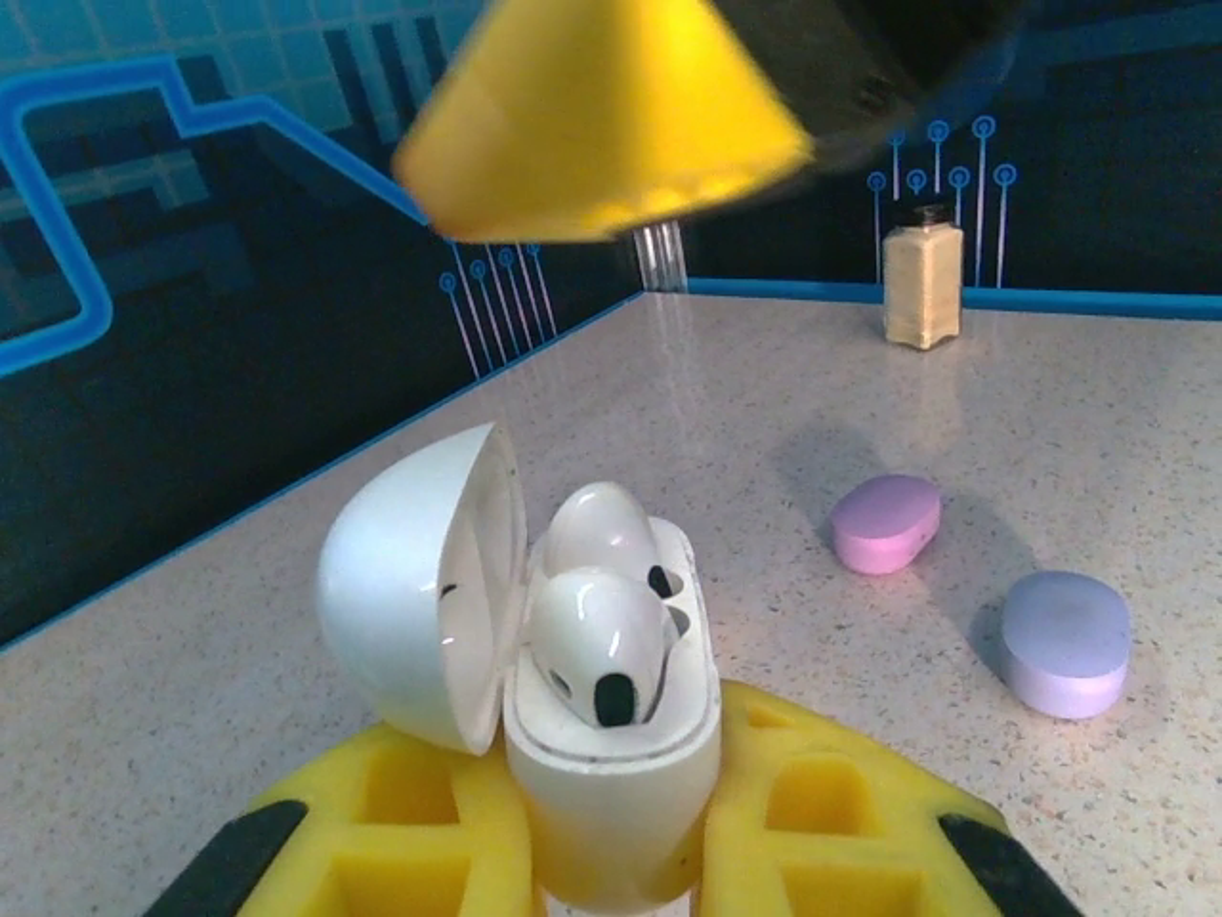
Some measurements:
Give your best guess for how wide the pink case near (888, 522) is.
Roughly 42 millimeters.
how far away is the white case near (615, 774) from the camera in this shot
Roughly 58 millimeters.
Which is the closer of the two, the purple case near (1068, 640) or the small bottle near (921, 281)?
The purple case.
